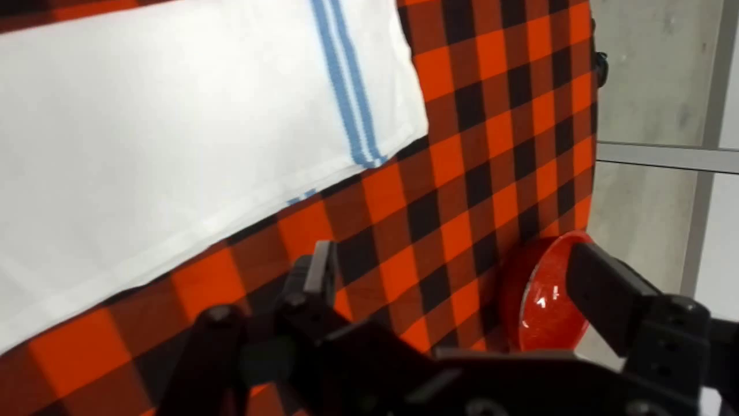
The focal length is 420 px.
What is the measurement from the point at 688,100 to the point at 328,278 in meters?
3.317

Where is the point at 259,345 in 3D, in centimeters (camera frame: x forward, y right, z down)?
(11.0, -2.8, 3.6)

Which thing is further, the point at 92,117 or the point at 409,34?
the point at 409,34

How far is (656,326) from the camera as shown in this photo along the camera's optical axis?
10.0 cm

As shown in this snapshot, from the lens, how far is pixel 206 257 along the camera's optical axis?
0.288m

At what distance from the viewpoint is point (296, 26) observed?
289 millimetres

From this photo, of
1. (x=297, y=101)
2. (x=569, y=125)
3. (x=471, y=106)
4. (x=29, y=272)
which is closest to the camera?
(x=29, y=272)

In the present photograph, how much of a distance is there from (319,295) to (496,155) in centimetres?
36.8

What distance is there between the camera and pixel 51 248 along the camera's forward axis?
0.228 m

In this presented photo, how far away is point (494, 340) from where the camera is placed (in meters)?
0.506

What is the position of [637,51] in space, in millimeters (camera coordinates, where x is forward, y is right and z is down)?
(2208, 1399, -816)

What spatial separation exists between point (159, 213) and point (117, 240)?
0.026m

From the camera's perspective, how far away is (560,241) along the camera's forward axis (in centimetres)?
48.3

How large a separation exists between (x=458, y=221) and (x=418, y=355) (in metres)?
0.353

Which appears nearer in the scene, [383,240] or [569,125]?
[383,240]

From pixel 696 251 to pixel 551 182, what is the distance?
10.006 feet

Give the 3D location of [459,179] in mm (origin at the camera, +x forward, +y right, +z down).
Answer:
(421, 90, -29)

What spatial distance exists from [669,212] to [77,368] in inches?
127.43

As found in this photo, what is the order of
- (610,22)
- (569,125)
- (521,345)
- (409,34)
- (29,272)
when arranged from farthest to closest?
(610,22) → (569,125) → (521,345) → (409,34) → (29,272)

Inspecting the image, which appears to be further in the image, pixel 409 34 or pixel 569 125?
pixel 569 125

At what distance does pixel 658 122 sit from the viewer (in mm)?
2488

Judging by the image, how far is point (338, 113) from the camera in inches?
12.35

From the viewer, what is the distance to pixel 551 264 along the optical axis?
520 millimetres
